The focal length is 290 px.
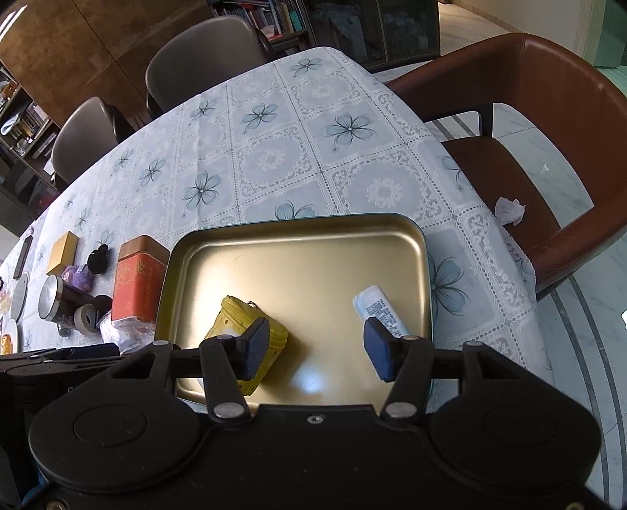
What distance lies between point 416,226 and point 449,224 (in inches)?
2.27

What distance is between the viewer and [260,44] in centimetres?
86.9

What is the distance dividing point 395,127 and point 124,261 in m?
0.422

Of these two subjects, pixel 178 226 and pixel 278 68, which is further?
pixel 278 68

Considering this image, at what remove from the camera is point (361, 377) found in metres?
0.260

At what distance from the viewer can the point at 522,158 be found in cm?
112.4

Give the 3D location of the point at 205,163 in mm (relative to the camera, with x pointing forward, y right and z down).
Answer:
(464, -191, -161)

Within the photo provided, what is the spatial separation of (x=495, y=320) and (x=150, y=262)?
0.405m

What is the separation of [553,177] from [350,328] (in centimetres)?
142.4

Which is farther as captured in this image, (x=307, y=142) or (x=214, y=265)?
(x=307, y=142)

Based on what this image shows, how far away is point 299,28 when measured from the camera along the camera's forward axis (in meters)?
1.306

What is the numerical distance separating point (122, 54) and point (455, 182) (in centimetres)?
170.8

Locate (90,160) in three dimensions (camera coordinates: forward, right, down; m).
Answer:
(1.016, -1.057, -0.451)

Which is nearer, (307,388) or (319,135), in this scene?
(307,388)

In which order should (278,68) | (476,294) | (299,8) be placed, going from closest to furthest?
(476,294) < (278,68) < (299,8)

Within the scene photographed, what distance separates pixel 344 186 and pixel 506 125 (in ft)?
4.801

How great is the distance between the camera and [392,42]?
151.4 cm

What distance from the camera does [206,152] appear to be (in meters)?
0.478

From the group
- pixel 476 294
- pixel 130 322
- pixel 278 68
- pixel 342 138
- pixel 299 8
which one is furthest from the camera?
pixel 299 8

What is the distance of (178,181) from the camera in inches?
18.31

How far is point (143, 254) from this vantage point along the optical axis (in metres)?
0.329

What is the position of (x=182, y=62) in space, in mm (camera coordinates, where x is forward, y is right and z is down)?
(894, -534, -775)

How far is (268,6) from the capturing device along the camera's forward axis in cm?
116.6
